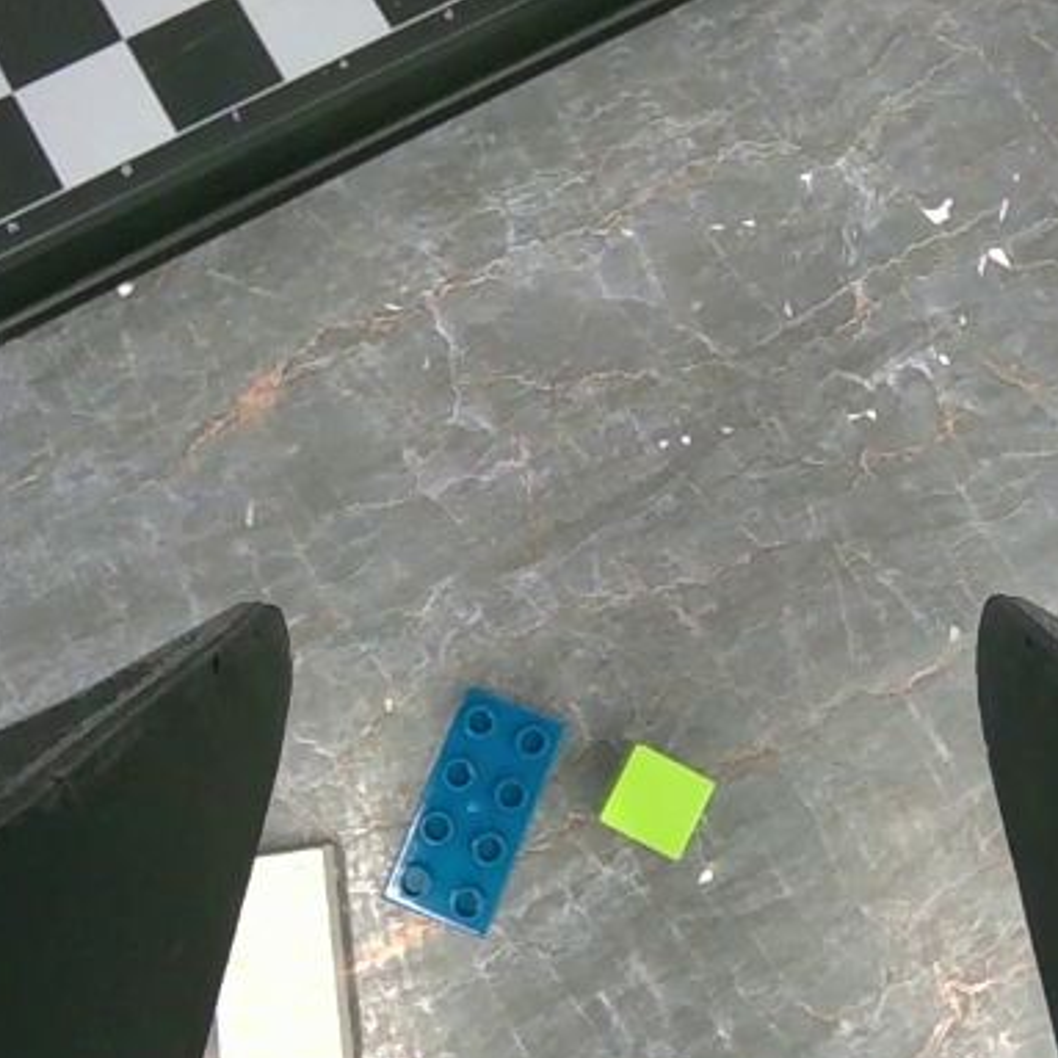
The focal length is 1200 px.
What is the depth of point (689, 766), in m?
0.36
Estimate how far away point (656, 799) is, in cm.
33.2
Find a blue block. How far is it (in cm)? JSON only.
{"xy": [465, 841], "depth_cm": 33.9}
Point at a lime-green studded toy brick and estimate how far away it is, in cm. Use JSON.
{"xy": [661, 791], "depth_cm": 33.2}
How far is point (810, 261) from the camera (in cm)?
39.5
